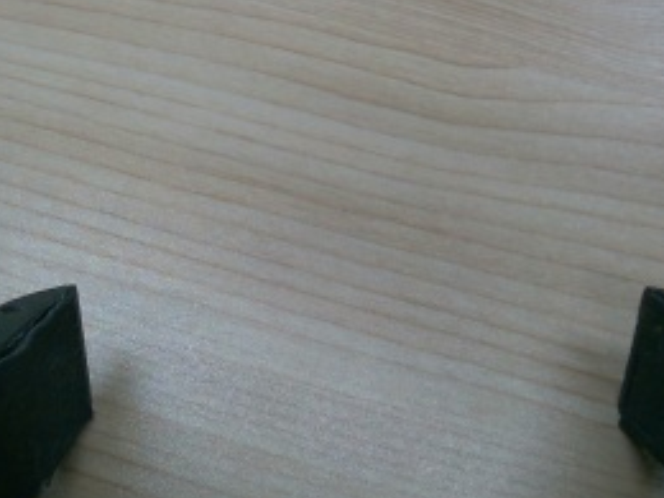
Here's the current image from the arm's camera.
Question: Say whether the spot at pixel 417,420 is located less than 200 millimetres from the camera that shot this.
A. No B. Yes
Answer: B.

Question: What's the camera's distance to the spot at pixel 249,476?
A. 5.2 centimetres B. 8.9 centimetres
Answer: B.

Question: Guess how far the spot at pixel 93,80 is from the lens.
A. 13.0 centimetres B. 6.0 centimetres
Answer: A.

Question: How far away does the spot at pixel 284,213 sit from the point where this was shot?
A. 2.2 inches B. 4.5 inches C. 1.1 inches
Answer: B.

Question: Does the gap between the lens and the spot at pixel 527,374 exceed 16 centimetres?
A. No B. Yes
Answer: A.

